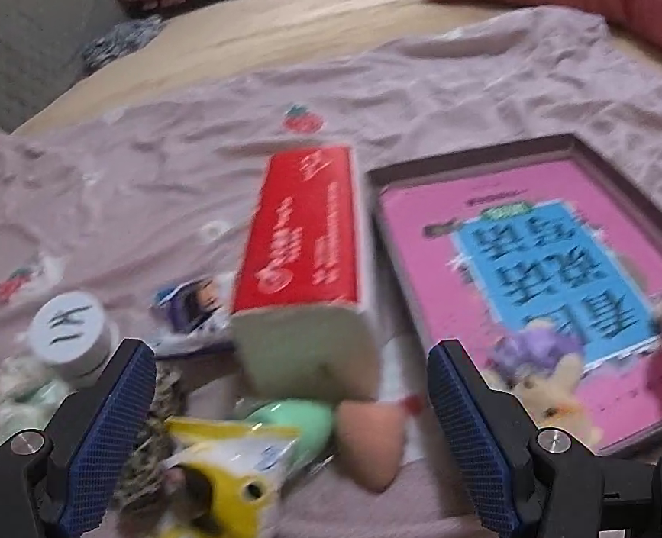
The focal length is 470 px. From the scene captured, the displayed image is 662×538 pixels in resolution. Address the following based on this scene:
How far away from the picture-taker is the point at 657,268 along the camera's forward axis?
30.8cm

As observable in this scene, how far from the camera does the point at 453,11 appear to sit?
99.3 cm

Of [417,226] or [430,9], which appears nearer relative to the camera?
[417,226]

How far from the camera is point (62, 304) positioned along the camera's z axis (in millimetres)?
246

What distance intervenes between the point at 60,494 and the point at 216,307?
259 millimetres

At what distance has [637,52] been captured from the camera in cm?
66.8

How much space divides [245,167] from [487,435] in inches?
19.55

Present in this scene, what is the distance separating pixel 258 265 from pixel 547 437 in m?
0.209

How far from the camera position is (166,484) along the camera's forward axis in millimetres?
238

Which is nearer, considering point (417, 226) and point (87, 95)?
point (417, 226)

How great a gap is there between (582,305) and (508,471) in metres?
0.270

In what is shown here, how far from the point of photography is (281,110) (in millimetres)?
628

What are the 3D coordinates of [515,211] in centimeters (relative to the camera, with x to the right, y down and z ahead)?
(16.2, -4.7, 38.9)

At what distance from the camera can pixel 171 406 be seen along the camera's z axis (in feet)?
0.846

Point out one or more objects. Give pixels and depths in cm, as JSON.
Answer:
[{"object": "peach sponge", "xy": [371, 436], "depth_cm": 23.6}, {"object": "tray", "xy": [486, 156], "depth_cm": 42.8}, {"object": "yellow packet", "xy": [219, 500], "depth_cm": 20.5}]

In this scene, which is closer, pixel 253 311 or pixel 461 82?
pixel 253 311

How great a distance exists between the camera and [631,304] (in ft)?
0.949

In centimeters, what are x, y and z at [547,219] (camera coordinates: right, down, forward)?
(18.7, -3.9, 37.5)
